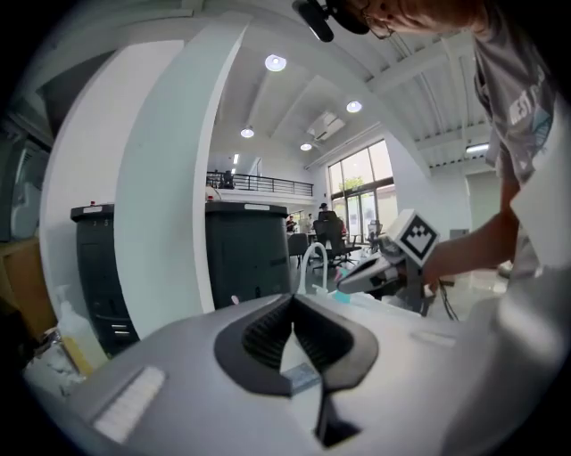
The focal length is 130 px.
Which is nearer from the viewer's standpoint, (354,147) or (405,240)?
(405,240)

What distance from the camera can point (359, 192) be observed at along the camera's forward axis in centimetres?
522.6

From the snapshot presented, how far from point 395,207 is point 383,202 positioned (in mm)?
521

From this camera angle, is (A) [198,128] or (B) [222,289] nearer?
(A) [198,128]

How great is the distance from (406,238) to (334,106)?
5906 mm

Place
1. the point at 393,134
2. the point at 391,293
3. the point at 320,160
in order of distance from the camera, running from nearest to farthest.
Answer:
the point at 391,293 → the point at 393,134 → the point at 320,160

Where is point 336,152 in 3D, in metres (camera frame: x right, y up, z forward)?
(2.250, 3.465, 5.616)

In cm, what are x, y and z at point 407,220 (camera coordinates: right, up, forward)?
(18.9, 1.0, 17.2)

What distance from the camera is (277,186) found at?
639.4cm

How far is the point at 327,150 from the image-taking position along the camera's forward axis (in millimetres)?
5640

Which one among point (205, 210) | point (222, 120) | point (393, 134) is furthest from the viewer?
point (222, 120)

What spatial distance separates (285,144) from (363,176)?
415.6 cm

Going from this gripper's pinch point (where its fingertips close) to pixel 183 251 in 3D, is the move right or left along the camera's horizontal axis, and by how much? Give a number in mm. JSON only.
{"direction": "left", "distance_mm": 250}

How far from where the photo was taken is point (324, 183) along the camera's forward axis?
664.2 cm

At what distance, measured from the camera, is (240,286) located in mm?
618

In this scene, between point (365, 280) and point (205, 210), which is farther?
point (205, 210)

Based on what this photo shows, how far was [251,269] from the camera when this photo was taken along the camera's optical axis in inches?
25.88

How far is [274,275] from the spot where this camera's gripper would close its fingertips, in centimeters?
67.6

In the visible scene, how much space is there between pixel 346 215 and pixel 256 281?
19.649ft

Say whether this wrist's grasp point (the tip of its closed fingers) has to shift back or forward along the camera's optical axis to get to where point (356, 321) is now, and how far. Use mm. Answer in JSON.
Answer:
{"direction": "back", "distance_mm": 50}

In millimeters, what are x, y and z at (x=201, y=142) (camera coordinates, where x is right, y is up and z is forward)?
(-238, 229, 292)

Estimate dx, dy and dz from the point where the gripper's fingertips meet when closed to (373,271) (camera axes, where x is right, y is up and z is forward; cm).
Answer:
(13.5, -2.2, 8.8)

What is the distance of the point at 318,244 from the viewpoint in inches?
21.96

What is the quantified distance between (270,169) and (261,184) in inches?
34.00

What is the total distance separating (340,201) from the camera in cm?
615.1

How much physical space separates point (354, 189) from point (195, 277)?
6237 millimetres

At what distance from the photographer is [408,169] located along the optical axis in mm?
3317
